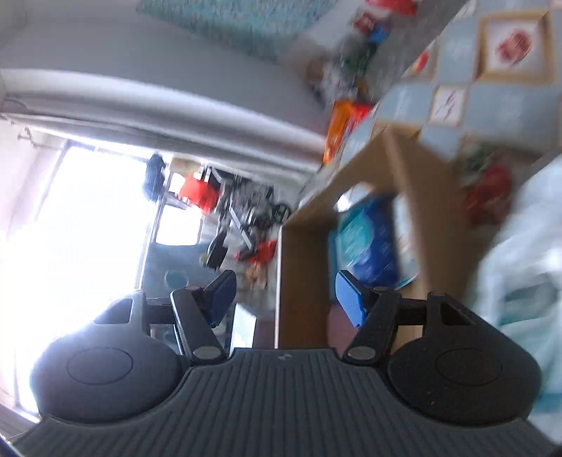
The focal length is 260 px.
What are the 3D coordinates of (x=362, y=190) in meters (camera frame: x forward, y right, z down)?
(0.402, 0.122, -0.045)

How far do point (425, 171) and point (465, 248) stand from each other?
0.102 metres

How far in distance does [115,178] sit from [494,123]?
3313 mm

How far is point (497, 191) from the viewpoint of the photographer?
0.723ft

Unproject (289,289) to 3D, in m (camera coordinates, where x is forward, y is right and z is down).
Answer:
(0.455, 0.007, 0.124)

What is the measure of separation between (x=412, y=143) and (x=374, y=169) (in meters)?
0.072

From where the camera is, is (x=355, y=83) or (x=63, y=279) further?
(x=63, y=279)

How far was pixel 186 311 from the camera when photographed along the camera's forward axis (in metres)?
0.075

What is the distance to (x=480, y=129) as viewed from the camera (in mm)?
246

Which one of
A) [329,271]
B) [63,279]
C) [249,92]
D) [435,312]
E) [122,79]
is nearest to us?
[435,312]

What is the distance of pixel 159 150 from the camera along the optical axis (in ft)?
5.133

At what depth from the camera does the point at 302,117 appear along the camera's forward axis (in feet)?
5.511

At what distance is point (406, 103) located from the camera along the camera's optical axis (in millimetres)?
378

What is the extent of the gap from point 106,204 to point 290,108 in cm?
237.7

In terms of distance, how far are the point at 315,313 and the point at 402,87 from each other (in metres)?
0.436

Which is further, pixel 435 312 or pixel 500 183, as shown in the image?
pixel 500 183

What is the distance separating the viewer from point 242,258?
2.103 m

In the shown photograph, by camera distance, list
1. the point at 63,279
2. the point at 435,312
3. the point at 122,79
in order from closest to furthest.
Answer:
the point at 435,312 → the point at 122,79 → the point at 63,279

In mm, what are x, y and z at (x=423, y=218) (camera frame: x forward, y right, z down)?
(240, 140, -1)

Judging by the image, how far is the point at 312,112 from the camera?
1734mm

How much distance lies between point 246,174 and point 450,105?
1691mm

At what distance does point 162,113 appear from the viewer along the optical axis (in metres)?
1.476
